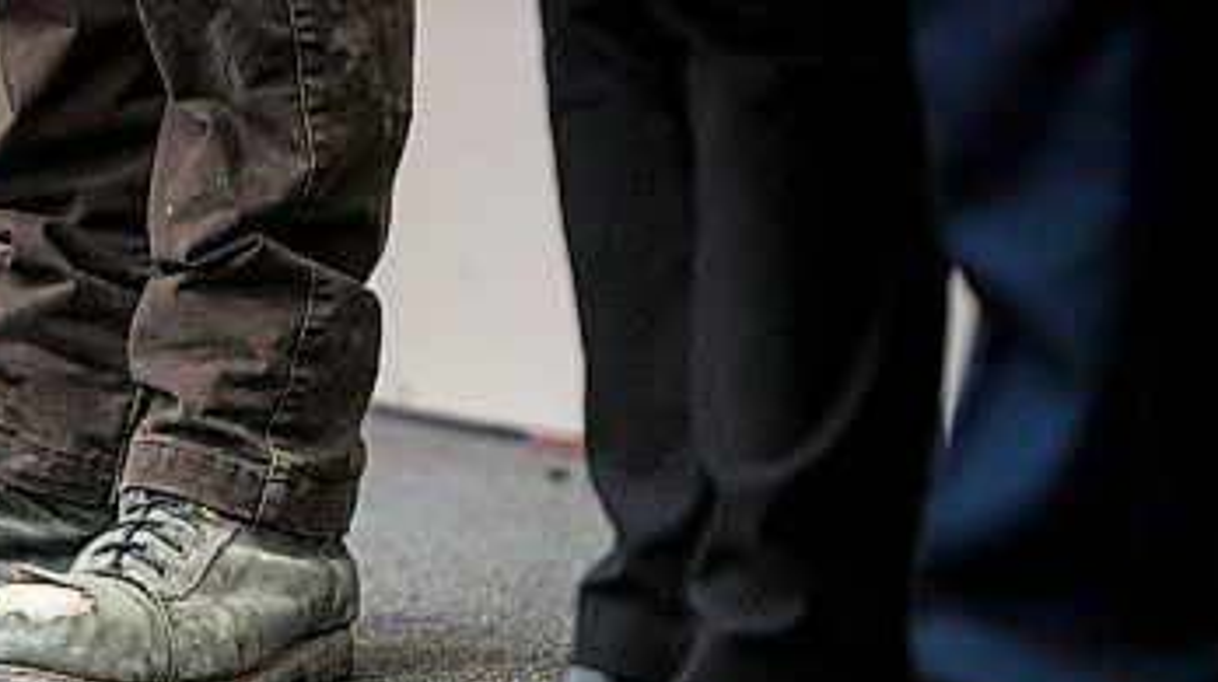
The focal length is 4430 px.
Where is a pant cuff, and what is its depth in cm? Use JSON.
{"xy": [243, 487], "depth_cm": 287.2}
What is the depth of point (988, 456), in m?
2.231
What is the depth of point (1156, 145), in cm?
218.8
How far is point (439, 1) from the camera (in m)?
3.963
